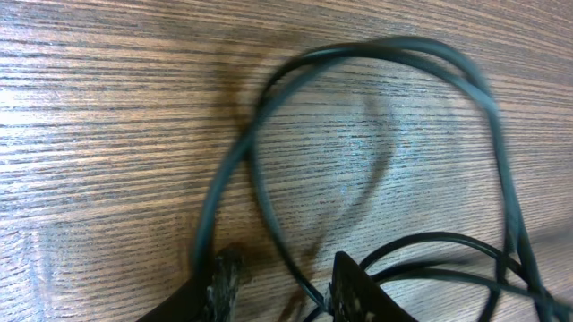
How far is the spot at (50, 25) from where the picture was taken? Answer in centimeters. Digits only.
6.6
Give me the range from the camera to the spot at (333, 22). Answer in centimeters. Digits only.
9.6
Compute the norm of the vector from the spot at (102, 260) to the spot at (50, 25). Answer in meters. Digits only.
0.061
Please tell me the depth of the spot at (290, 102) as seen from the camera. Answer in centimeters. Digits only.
9.5
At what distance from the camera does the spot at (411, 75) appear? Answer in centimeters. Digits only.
11.5
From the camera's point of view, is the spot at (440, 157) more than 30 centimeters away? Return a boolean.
False
